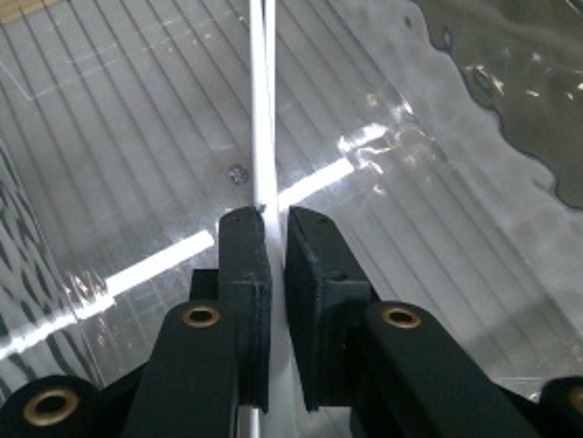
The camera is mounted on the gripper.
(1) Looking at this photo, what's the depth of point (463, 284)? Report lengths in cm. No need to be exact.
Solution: About 17 centimetres.
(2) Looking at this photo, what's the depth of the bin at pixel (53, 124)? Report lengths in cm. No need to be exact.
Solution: About 17 centimetres.
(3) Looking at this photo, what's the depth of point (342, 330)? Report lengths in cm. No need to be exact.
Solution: About 8 centimetres.
